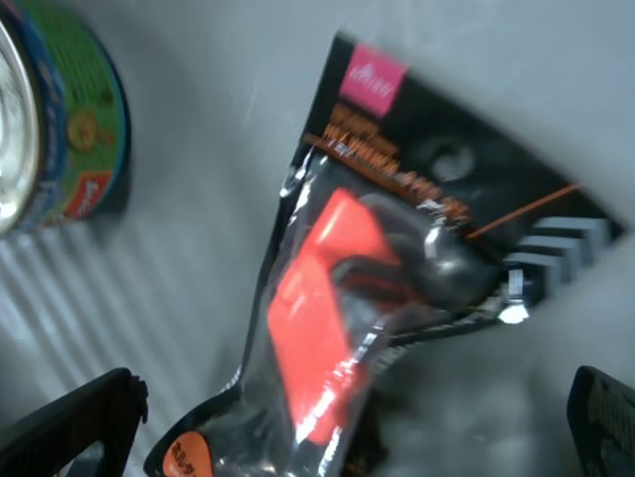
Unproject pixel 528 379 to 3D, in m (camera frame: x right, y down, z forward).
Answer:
(0.064, 0.043, 0.123)

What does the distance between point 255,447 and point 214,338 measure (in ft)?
0.14

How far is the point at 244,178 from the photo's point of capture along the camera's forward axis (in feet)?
0.43

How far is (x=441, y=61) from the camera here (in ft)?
0.36

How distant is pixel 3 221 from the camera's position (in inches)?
4.74

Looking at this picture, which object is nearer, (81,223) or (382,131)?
(382,131)

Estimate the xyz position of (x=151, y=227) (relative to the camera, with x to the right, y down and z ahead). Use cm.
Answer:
(-5.4, -0.4, 14.5)

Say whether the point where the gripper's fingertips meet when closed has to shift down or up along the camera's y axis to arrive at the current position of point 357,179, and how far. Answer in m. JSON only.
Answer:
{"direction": "up", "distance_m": 0.049}

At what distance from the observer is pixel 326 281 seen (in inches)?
4.12

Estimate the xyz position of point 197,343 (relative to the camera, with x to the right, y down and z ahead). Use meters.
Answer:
(-0.041, 0.036, 0.152)

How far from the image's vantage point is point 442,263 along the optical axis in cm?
10.8

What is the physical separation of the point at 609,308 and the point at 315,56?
0.355 ft

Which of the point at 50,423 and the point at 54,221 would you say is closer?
the point at 50,423

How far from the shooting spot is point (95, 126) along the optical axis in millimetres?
126

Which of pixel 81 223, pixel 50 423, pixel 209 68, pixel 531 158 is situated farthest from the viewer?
pixel 81 223

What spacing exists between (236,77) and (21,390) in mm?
149

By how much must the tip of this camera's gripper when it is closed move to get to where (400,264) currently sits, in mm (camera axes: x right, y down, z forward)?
(14, -27, 13)

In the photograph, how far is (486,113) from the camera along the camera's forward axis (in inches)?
4.38

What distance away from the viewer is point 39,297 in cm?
16.6

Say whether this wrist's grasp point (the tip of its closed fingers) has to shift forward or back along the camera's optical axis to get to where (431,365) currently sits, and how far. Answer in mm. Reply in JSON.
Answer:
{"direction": "forward", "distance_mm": 35}

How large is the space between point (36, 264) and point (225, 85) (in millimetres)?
98

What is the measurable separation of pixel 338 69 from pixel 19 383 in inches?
6.70

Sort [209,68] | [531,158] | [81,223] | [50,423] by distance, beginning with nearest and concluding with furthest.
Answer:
[50,423], [531,158], [209,68], [81,223]

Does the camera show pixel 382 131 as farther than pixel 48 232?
No

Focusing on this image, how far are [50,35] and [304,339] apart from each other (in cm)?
10.3

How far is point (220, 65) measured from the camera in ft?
0.41

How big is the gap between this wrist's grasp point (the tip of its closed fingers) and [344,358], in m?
0.01
